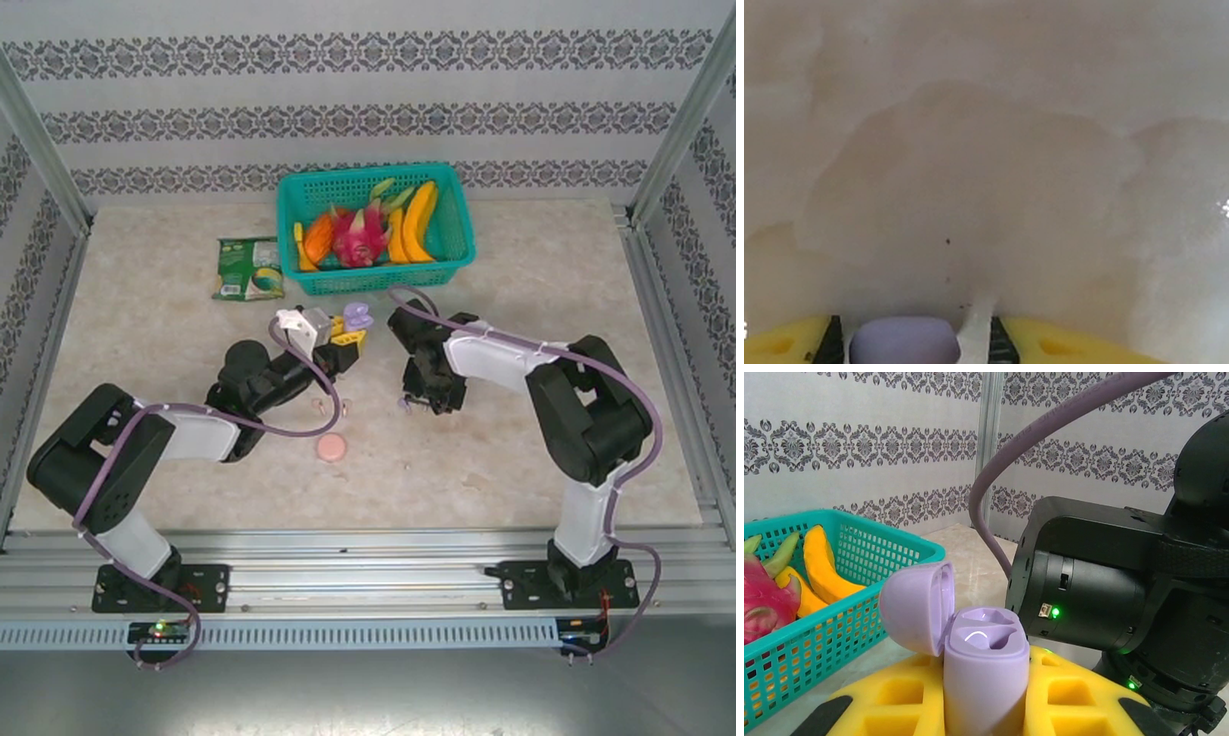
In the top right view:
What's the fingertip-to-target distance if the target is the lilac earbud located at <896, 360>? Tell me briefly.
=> 6 mm.
